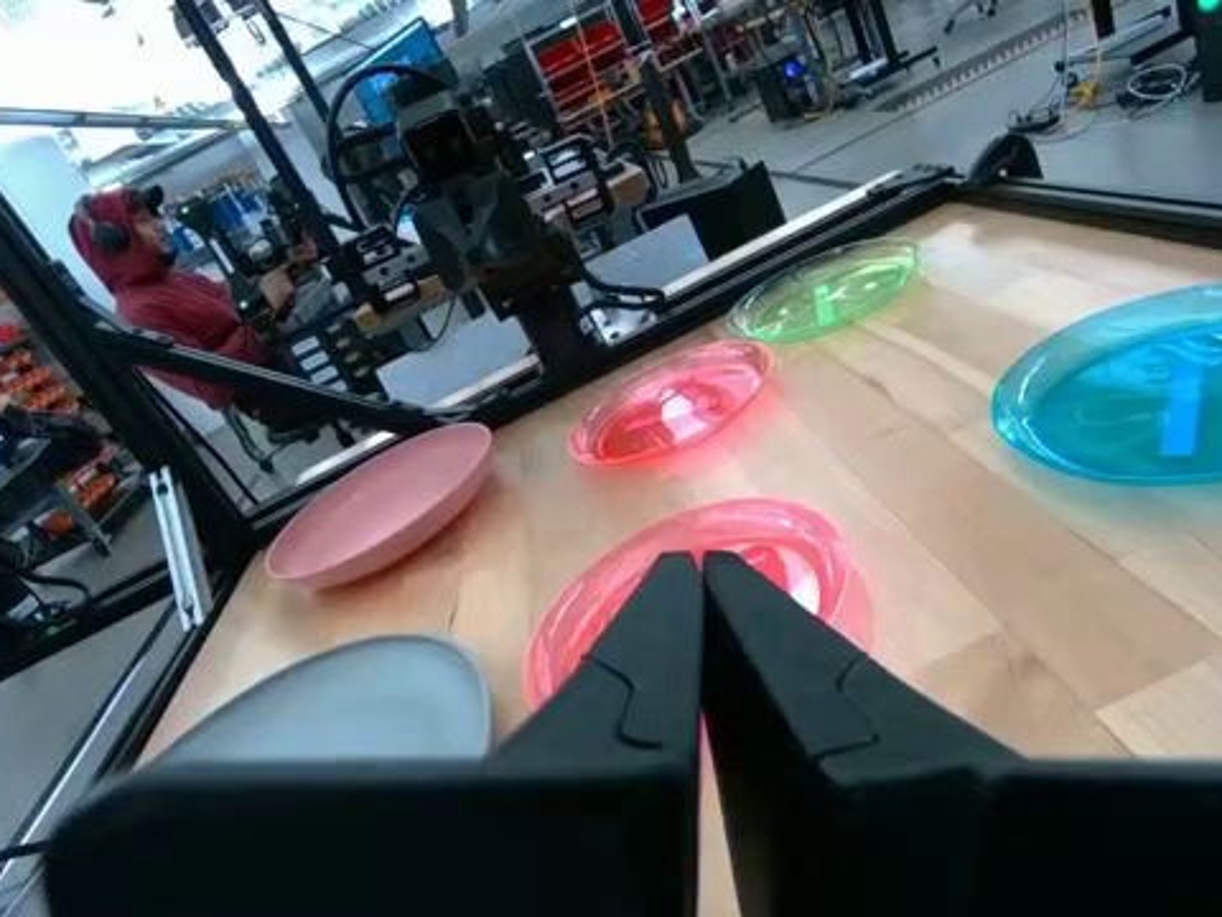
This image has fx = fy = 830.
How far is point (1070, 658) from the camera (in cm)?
27.5
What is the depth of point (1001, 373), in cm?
44.6
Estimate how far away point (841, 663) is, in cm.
7.2
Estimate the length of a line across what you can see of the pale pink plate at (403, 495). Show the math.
Real size ≈ 19.2 cm
Edge pixels: (277, 580), (489, 439)
Size in the image = √((489 - 277)² + (580 - 439)²) = 255 px
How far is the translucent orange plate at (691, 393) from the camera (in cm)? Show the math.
Real size ≈ 15.7 cm
Edge pixels: (574, 455), (770, 357)
Size in the image = √((770 - 574)² + (455 - 357)²) = 219 px
Depth = focal length × real size / size in the image = 830 × 15.7 / 219 = 59.5 cm
